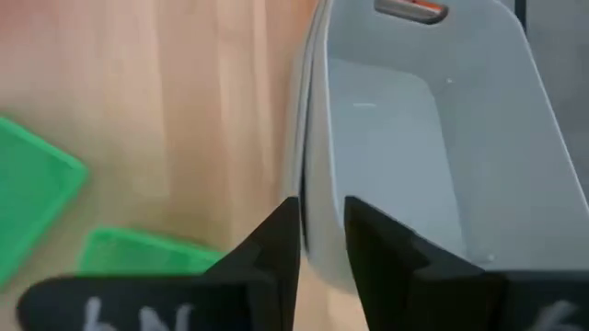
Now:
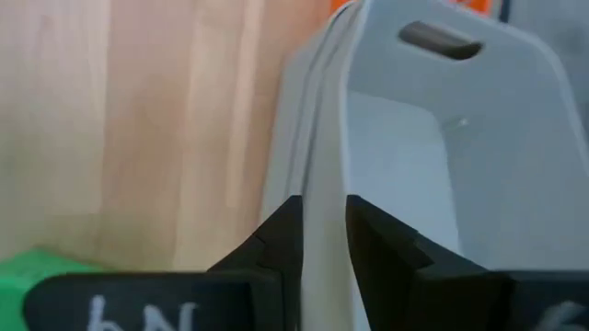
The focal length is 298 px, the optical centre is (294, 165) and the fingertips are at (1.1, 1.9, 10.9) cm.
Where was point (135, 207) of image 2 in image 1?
[194, 192]
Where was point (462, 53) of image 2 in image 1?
[432, 21]
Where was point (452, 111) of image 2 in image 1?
[436, 74]
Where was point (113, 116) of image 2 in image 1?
[169, 126]
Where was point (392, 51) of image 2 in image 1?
[368, 19]
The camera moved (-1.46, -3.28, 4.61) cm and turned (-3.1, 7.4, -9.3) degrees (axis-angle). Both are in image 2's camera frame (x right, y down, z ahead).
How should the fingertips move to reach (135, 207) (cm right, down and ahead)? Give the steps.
Match in image 1: (194, 192)
Lens distortion: small
Corrected for the turn = (194, 192) rotated by (3.1, -7.4, 9.3) degrees = (147, 156)
Shift in y = 156 - 207 = -51 px
Pixels from centre = 156 - 165 = -9 px
Depth = (focal length * move down - pixels from centre * move ahead) / shift = (298 * (-3.28) - (-9) * 4.61) / (-51) = (-977.44 - (-41.49)) / (-51) = -935.95 / (-51) = 18.4 cm
Right of the camera = (x - centre x) * depth / focal length = (135 - 294) * 18.4 / 298 = -9.8 cm
Down from the camera = (y - centre y) * depth / focal length = (207 - 165) * 18.4 / 298 = 2.6 cm
From the fingertips = (right, down, depth) - fingertips = (-9.8, 2.6, 18.4) - (1.1, 1.9, 10.9) = (-10.9, 0.7, 7.5) cm
Would closing now pinch that exact spot? no
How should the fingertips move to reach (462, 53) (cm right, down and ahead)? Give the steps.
Match in image 1: (432, 21)
Lens distortion: small
Corrected for the turn = (432, 21) rotated by (3.1, -7.4, 9.3) degrees = (412, 30)
Shift in x = 412 - 462 = -50 px
Pixels from centre = 412 - 294 = 118 px
Depth = (focal length * move right - pixels from centre * move ahead) / shift = (298 * (-1.46) - 118 * 4.61) / (-50) = (-435.08 - 543.98) / (-50) = -979.06 / (-50) = 19.6 cm
Right of the camera ~ 11.2 cm
Down from the camera ~ -7.4 cm
From the fingertips = (right, down, depth) - fingertips = (11.2, -7.4, 19.6) - (1.1, 1.9, 10.9) = (10.1, -9.3, 8.7) cm
Would closing now pinch that exact spot? no
